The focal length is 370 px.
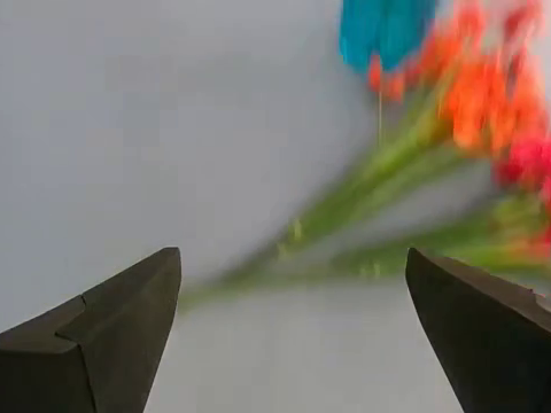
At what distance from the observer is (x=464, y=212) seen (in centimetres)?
24.0

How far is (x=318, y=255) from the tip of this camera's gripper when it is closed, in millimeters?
127

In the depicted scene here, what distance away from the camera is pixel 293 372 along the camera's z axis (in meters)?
0.215

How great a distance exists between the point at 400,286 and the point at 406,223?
0.133 feet

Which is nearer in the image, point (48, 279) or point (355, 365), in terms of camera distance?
point (355, 365)

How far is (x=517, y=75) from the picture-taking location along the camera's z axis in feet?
0.884

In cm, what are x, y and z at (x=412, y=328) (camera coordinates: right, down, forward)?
(8.0, 7.1, 21.9)

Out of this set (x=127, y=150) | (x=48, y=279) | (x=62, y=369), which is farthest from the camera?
(x=127, y=150)

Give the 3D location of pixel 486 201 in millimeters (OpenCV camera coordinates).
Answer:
(135, -3, 240)

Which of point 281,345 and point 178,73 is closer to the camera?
point 281,345

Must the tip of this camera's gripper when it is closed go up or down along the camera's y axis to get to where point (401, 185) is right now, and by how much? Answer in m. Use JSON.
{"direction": "up", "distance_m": 0.031}

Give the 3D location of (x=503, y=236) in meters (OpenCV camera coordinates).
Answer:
(0.130, 0.017, 0.214)

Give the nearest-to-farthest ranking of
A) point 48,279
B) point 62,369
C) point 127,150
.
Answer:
point 62,369 < point 48,279 < point 127,150

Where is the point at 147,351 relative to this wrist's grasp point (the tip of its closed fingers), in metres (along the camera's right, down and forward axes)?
(-0.037, 0.015, -0.027)

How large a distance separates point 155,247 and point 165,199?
0.034 meters

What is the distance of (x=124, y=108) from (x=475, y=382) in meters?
0.286

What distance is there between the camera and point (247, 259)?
0.240m

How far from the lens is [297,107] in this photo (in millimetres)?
276

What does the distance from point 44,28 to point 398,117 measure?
1.032 ft

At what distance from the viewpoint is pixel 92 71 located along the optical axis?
30.3 centimetres

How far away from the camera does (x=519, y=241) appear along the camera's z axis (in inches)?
8.34

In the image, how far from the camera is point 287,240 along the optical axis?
0.236 metres

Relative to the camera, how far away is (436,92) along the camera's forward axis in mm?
243

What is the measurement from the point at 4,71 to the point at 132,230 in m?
0.196

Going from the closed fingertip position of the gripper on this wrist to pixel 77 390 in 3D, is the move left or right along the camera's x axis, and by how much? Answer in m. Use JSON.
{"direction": "left", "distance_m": 0.039}

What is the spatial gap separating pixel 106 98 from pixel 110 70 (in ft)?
0.089
